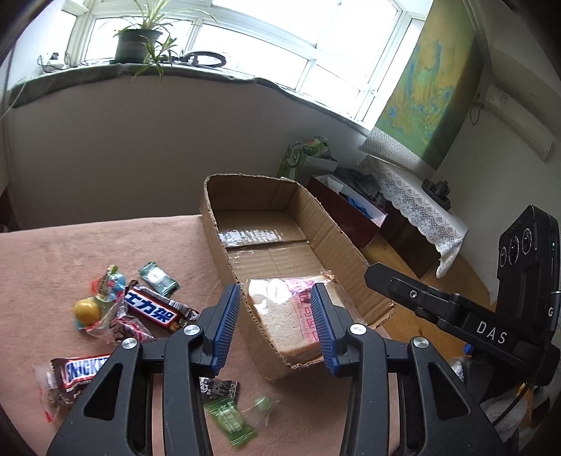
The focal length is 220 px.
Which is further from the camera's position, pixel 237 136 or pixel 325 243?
pixel 237 136

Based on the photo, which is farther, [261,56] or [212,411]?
[261,56]

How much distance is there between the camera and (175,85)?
455 millimetres

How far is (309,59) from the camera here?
1.211 meters

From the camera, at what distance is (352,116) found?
1799mm

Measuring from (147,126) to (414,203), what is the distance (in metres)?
1.150

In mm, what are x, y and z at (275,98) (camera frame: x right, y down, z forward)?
(-3, -466, 642)

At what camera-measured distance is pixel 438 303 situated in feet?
0.285

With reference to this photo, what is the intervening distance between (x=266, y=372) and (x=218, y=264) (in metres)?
0.126

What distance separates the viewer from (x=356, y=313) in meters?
0.260

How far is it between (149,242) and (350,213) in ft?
2.089

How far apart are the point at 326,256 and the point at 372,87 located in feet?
6.789

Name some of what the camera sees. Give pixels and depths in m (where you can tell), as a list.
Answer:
- pink-covered table [70,253]
- shallow cardboard box [337,228]: 0.302 m
- teal packet [158,277]: 0.207 m

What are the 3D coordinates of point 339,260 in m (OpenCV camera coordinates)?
(0.090, 0.038, 0.297)

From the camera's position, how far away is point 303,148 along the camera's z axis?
776 millimetres

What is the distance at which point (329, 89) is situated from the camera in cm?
150.2

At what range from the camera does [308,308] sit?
0.200 metres

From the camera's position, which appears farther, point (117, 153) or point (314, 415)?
point (117, 153)
